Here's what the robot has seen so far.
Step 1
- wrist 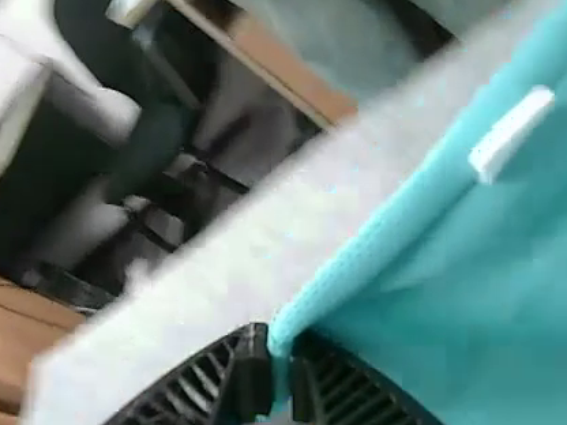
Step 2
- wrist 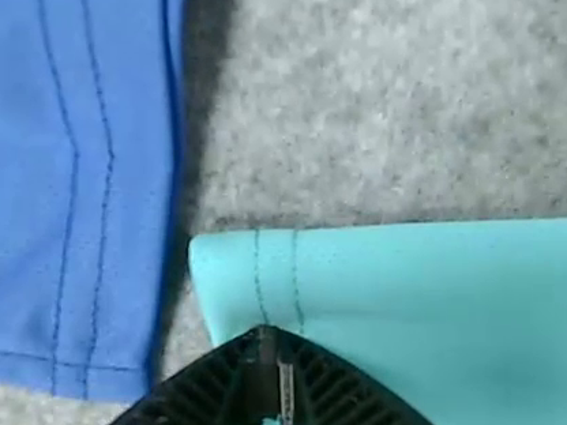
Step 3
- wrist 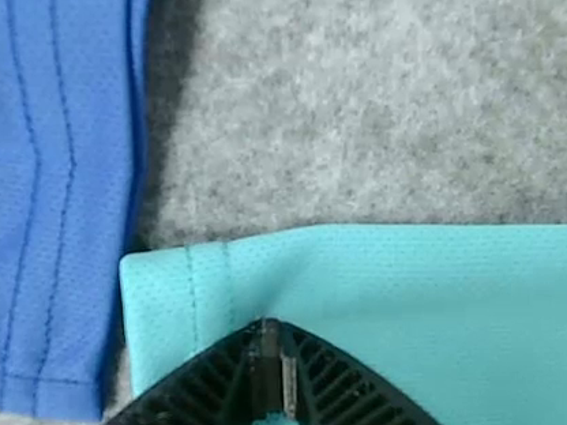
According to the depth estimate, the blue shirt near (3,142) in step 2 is 0.1m from the camera.
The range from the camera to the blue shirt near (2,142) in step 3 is 0.1m.
